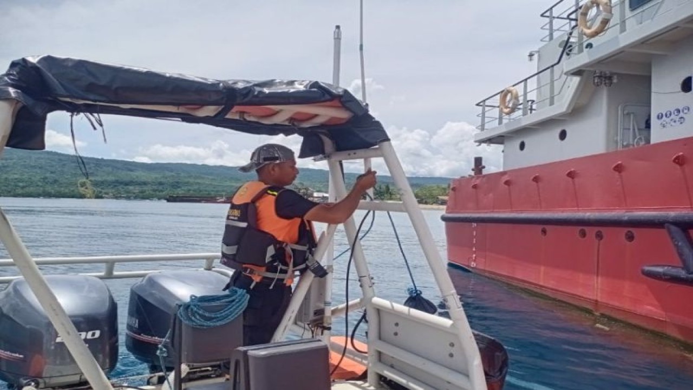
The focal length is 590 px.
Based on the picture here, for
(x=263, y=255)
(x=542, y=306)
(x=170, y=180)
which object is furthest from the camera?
(x=170, y=180)

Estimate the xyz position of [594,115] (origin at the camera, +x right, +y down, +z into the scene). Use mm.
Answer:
(4279, -1376, 10094)

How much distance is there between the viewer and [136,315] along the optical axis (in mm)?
3637

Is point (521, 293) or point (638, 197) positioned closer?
point (638, 197)

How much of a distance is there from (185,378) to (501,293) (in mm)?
8910

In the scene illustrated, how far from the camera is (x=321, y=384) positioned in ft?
6.85

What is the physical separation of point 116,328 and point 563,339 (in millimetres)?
6144

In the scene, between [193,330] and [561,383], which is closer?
[193,330]

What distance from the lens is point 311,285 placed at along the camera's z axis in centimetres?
377

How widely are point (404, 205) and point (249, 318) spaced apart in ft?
3.36

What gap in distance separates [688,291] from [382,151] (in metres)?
5.04

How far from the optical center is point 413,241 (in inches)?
1094

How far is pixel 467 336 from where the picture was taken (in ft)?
9.18

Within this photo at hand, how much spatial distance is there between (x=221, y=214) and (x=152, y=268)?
1994 inches

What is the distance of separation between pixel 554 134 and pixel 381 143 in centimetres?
925

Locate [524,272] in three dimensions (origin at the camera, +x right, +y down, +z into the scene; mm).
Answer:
(3075, 1334, 10125)

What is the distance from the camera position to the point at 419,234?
2.91 m

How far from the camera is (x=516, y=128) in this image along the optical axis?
12.4m

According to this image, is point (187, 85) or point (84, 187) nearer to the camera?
point (187, 85)

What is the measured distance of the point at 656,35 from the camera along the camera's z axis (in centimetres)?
798

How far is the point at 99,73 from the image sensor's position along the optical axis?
7.66ft

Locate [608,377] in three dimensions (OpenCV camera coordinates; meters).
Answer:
(2.74, 1.91, 6.14)

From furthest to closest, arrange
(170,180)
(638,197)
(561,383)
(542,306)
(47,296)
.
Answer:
(170,180) > (542,306) > (638,197) > (561,383) > (47,296)
